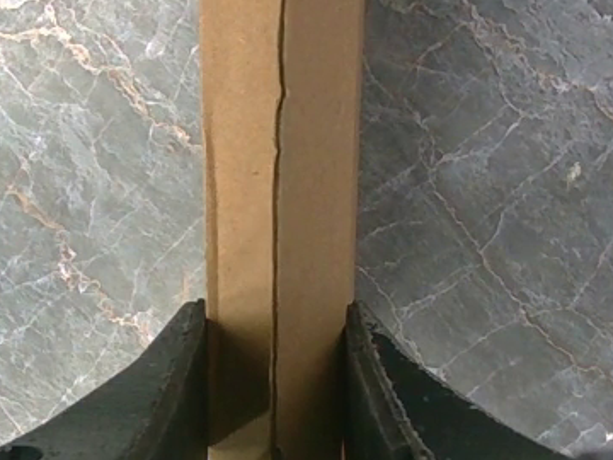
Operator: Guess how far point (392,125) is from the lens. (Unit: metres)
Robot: 0.20 m
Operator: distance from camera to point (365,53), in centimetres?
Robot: 20 cm
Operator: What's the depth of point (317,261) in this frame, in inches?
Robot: 5 in
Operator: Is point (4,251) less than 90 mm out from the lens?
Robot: no
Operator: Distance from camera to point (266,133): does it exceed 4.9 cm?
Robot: yes
